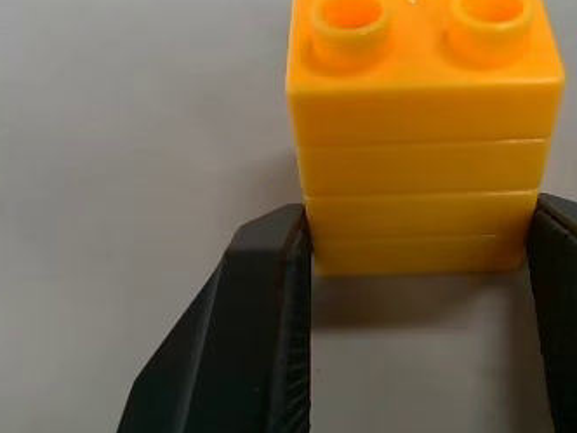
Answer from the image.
Query: Compute the depth of the yellow-orange cube seen at 424,120 in camera coordinates. (Unit: centimetres) Just the number.
Result: 8.0
Query: Could you estimate how far the spot at 464,317 is from the camera (centimetres)? Just the number.
Result: 9.5
Query: Camera-wise, the spot at 214,192 or the spot at 287,308, which is closer?
Result: spot at 287,308
Query: What's the depth of the spot at 388,373 in this frame (centimetres)? Just the number.
Result: 9.2
Query: how far the yellow-orange cube seen at 424,120 from the spot at 9,315
(Unit: centimetres) Just the number.
Result: 6.8
Query: need distance the spot at 176,228 to the spot at 388,373
(Unit: centimetres) Just the number.
Result: 4.1
Query: What is the distance between the camera and the spot at 419,409 (centimetres)? Just the number.
Result: 8.9
